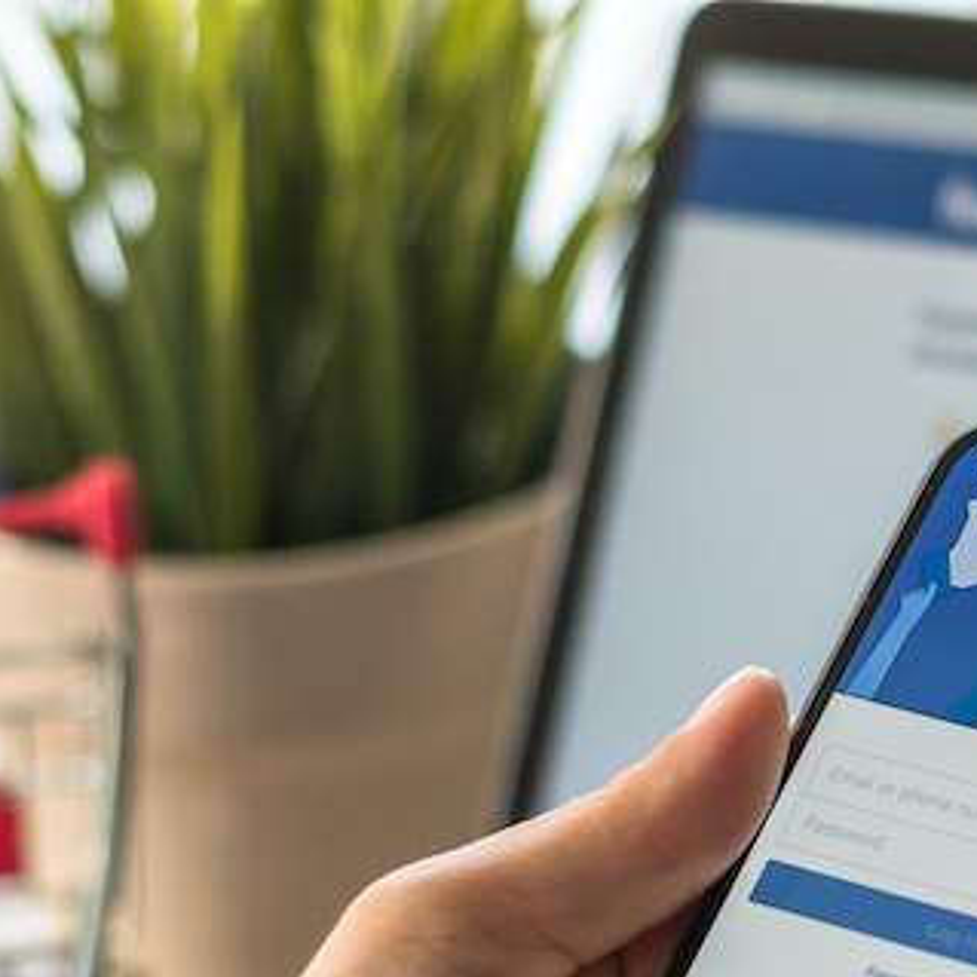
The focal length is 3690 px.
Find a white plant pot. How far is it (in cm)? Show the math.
Pixel: (289, 742)
Edges: (130, 963), (546, 485)
Size in the image = sqrt((546 - 130)^2 + (963 - 485)^2) = 634 px
Actual size: about 10.2 cm
Distance = focal length * actual size / size in the image = 3690 * 10.2 / 634 = 59.4 cm
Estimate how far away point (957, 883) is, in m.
0.422
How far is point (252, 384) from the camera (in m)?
0.595
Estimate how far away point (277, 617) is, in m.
0.580
